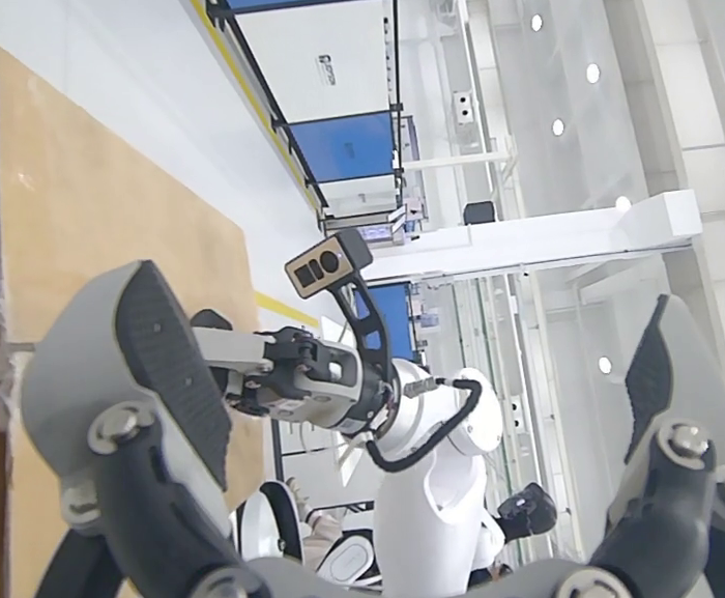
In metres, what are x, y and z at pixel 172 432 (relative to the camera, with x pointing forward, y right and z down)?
(0.085, -0.031, 0.022)

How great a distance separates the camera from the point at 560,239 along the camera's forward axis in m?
5.196

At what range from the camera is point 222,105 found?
10.280 ft

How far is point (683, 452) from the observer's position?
0.241ft

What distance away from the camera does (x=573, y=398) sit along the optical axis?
644.0 centimetres

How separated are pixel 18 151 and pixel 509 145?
7.110 meters

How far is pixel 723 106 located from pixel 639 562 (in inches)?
216.89

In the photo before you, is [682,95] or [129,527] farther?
[682,95]

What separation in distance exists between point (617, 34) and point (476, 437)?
6016mm

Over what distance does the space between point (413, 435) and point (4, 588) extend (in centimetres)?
29.3

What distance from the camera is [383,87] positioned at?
400.7 centimetres

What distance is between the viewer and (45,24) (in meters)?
1.461

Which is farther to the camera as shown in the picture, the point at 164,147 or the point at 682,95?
the point at 682,95

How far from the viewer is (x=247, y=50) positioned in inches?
135.25

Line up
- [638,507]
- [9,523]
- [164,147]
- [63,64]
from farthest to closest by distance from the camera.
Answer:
[164,147], [63,64], [9,523], [638,507]

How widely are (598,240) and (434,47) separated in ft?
11.320

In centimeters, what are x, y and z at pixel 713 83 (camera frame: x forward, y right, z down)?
(415.6, 326.0, -201.3)

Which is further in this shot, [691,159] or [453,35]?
[453,35]

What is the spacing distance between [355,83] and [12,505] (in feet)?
13.654

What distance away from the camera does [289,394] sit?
335mm

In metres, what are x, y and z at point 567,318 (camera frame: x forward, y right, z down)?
(6.462, 2.759, 0.270)

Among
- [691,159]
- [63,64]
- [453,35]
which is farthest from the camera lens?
[453,35]

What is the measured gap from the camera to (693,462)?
2.83 inches
